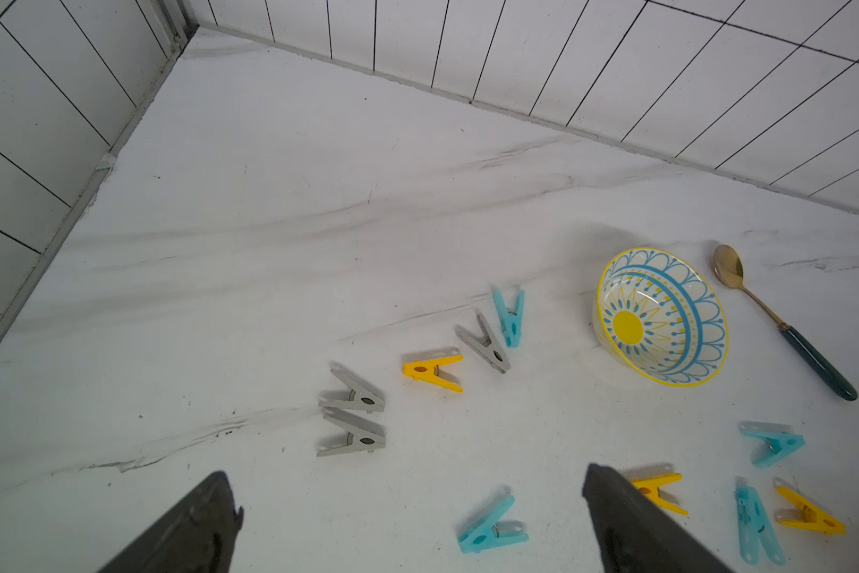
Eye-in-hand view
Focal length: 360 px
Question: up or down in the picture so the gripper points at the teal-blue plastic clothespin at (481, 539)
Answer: down

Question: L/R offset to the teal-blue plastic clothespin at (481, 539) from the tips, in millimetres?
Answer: 65 right

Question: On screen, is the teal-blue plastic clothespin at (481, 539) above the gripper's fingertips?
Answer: no

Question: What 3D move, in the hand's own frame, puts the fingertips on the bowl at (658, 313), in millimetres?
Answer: 261 right; 103 down; 246 forward

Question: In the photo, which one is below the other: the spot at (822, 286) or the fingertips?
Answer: the fingertips

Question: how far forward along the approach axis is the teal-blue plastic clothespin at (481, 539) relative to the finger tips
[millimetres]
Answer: 104

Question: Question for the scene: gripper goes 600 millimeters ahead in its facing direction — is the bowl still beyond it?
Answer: no

